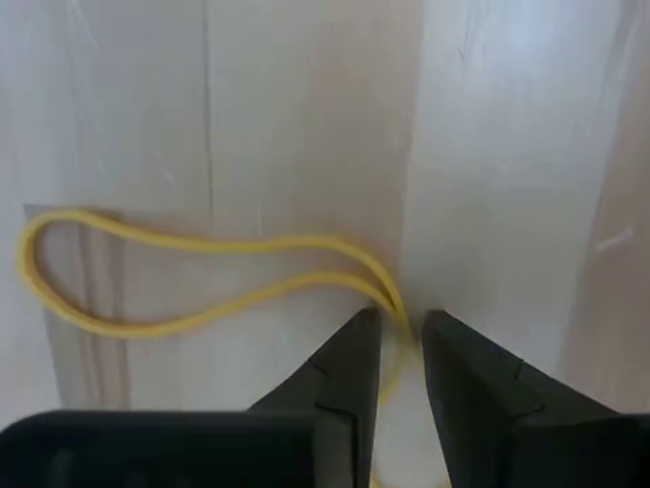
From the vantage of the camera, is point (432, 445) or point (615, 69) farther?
point (432, 445)

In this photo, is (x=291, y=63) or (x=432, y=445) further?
(x=432, y=445)

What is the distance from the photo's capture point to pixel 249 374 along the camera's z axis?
11.6cm

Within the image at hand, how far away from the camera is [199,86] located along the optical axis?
0.319 feet

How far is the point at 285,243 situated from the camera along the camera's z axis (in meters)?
0.105

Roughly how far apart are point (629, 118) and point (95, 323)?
135 mm

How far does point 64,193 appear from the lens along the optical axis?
0.107 meters

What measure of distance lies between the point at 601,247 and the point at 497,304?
28 mm

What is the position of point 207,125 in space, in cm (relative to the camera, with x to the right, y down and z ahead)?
(-2.6, -2.6, 9.9)

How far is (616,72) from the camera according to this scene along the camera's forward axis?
0.290 feet

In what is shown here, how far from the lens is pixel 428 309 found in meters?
0.107

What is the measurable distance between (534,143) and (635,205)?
2.9cm

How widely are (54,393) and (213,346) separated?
0.154 feet

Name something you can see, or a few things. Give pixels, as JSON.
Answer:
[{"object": "yellow band", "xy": [396, 311]}]

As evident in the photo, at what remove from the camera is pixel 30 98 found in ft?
0.332

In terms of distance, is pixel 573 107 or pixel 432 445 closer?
pixel 573 107

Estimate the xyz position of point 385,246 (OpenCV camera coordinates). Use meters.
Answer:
(0.014, 0.001, 0.103)

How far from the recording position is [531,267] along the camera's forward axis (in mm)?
102
